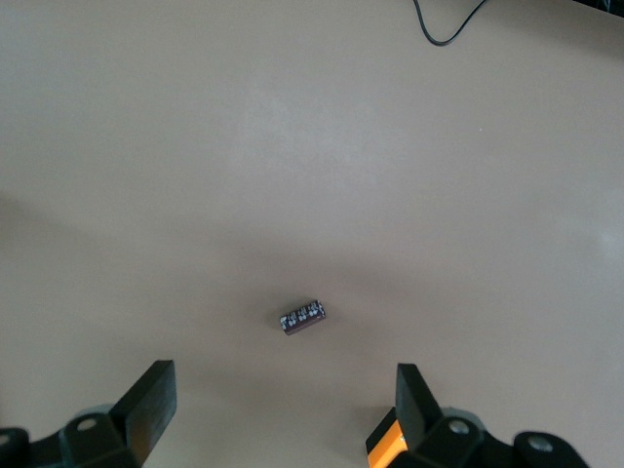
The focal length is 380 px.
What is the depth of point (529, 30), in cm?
51.0
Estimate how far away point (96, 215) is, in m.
0.55
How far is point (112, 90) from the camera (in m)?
0.53
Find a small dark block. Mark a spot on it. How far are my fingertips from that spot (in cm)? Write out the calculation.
Where the fingertips would meet: pixel (289, 372), depth ~ 16.4 cm
Small dark block: pixel (299, 319), depth ~ 54.3 cm
Ahead = object depth - fingertip depth = 54.3 - 16.4 = 37.9 cm
Right of the fingertips ~ -1.0 cm
Down from the fingertips ~ 6.1 cm
Straight-line distance = sqrt(ahead**2 + right**2 + down**2) = sqrt(37.9**2 + (-1.0)**2 + 6.1**2) = 38.4 cm
